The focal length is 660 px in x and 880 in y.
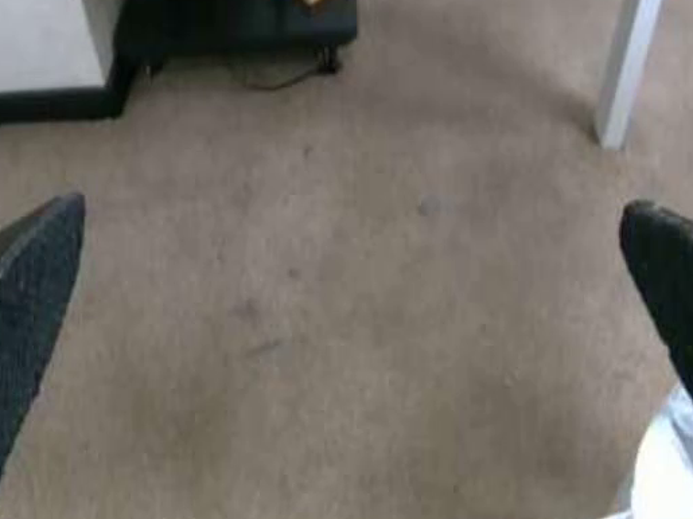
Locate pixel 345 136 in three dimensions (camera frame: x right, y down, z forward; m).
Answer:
(-0.004, -0.146, 1.022)

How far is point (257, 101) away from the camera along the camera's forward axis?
107.4cm

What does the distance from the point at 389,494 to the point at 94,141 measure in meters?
0.64

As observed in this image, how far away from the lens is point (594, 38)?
1.14m

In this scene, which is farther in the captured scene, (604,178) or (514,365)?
(604,178)

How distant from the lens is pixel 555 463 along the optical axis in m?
0.74

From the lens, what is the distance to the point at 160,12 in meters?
1.07

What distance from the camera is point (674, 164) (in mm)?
977

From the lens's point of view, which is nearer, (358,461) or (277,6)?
(358,461)

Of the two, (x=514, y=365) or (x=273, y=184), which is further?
(x=273, y=184)

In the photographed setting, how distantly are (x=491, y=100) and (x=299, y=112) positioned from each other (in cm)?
31.1

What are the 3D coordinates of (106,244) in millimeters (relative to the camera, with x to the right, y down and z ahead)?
(-346, -17, 917)

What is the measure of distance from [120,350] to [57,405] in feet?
0.29

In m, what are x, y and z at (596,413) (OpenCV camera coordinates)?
(0.280, 0.128, 0.773)

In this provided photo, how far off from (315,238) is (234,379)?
0.655 feet

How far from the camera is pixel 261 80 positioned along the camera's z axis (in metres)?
1.10

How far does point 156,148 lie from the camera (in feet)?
3.35

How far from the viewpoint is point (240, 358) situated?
0.82 m

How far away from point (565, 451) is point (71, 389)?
0.58 m

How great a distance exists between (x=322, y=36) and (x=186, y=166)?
0.27 metres

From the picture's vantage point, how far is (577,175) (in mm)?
971
